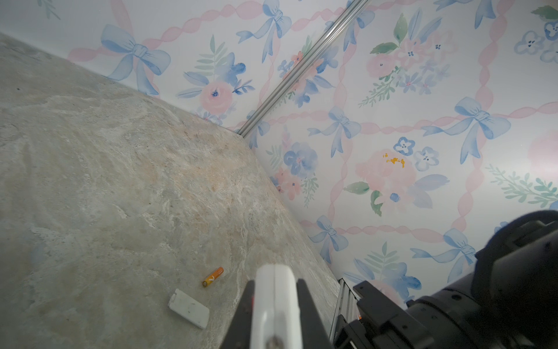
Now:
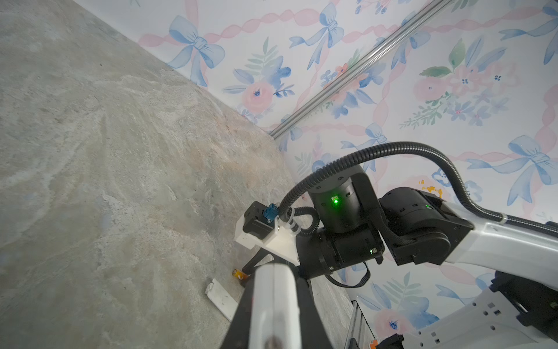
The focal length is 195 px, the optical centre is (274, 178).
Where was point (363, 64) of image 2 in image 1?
[317, 50]
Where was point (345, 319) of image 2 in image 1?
[331, 298]
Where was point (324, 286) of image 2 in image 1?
[307, 271]
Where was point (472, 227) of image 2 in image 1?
moved
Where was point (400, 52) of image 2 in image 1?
[349, 33]
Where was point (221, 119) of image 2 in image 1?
[177, 126]
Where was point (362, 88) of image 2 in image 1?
[319, 74]
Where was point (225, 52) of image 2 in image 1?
[170, 56]
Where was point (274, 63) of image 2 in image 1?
[226, 60]
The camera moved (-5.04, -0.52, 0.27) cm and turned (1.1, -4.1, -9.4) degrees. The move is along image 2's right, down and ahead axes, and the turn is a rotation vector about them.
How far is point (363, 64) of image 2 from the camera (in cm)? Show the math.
Same point in image 1: (317, 50)
Lens distortion: small, but non-square pixels can throw off triangulation
Depth: about 78.3 cm
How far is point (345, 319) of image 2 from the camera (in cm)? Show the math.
Same point in image 1: (331, 298)
Lens distortion: small, but non-square pixels can throw off triangulation
Depth: about 56.9 cm
